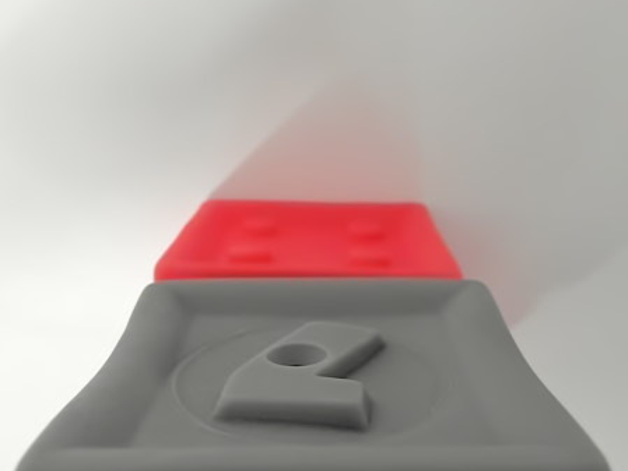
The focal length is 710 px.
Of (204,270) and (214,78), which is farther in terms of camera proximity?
(214,78)

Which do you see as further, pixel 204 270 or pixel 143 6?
pixel 143 6

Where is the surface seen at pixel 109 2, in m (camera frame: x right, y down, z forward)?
(-0.045, -0.052, 0.161)

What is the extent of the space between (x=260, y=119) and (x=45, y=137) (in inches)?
2.00

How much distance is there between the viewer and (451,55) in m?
0.16

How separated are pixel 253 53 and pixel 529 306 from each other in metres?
0.09

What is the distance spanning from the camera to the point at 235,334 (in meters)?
0.10

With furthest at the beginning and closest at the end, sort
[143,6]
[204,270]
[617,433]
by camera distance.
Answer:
[617,433], [143,6], [204,270]

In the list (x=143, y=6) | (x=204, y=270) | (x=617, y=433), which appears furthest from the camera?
(x=617, y=433)

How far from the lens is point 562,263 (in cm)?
17.4

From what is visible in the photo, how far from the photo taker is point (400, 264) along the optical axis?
12.5cm

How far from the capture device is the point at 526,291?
176 millimetres

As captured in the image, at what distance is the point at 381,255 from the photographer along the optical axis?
0.13m

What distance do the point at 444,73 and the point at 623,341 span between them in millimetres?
82

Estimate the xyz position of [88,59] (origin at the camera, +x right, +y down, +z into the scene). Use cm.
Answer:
(-5.1, -4.0, 16.4)

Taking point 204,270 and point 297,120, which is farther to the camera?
point 297,120

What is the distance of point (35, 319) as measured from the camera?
0.18 metres

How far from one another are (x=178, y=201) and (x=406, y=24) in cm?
6.7

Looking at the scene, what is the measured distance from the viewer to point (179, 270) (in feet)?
0.40

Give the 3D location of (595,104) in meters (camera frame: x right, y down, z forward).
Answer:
(0.065, -0.030, 0.164)

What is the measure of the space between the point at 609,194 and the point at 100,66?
0.12 meters

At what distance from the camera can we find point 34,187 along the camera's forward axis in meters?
0.17

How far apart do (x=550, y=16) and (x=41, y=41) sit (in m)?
0.11
